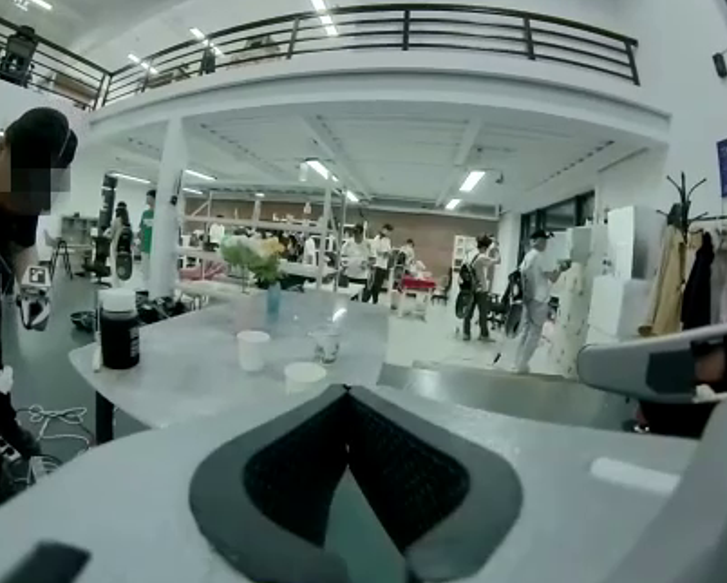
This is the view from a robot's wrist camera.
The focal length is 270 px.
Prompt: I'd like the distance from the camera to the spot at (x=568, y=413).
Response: 202.0 centimeters.

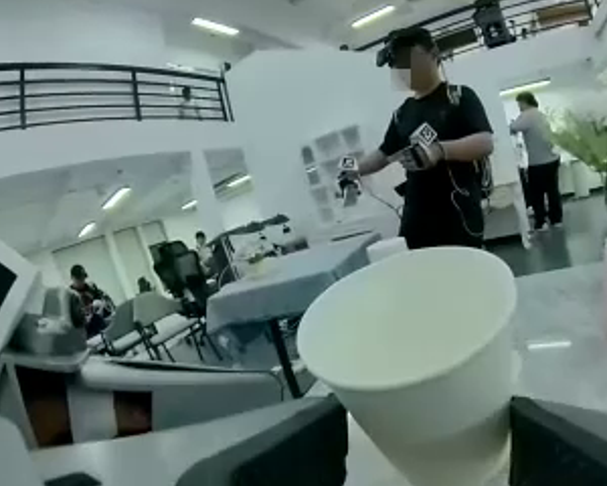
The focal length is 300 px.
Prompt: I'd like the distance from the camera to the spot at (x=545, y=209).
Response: 284.1 centimeters.

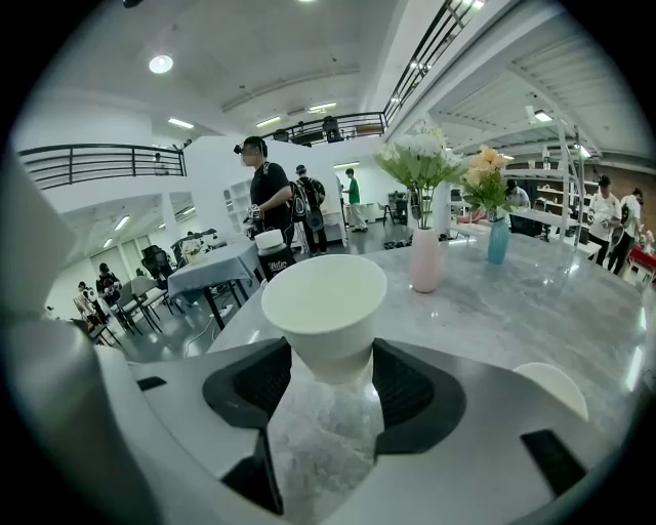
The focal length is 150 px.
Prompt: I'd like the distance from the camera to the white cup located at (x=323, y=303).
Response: 7.0 centimeters.

